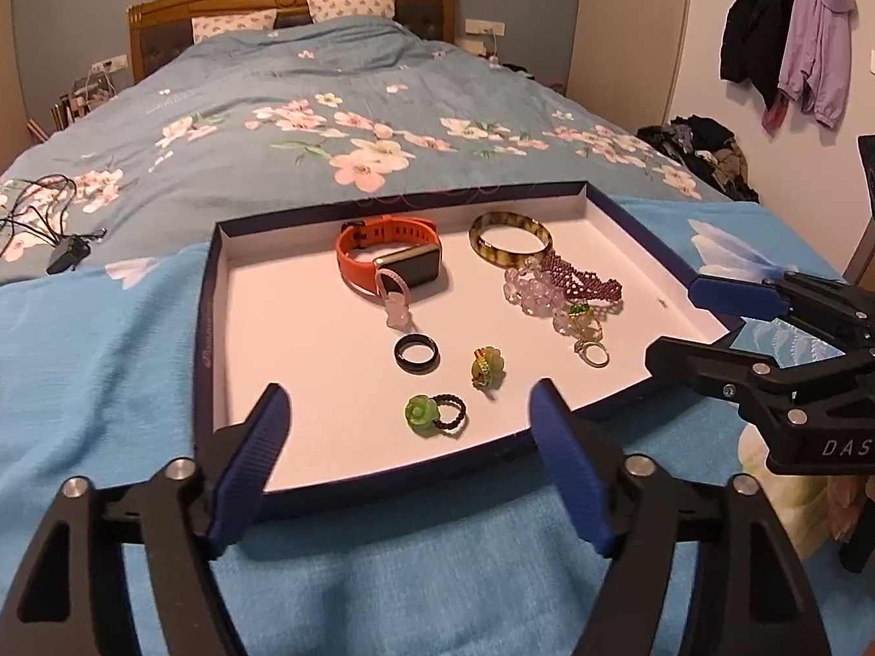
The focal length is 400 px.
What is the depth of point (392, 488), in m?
0.136
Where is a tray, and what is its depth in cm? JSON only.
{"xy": [279, 316], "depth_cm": 21.9}
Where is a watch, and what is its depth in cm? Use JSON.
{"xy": [416, 263], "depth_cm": 23.1}
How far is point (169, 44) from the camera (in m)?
1.532
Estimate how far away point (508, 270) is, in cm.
25.0
